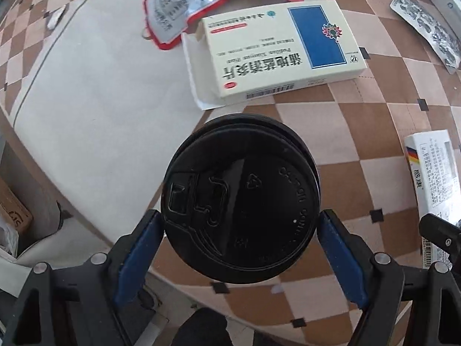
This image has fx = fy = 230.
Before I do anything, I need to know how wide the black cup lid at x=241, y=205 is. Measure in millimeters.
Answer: 74 millimeters.
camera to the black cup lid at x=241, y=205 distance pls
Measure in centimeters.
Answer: 9.8 centimeters.
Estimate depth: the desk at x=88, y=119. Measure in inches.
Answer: 8.6 inches.
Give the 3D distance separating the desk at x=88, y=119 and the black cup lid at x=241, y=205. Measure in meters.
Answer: 0.219 meters.
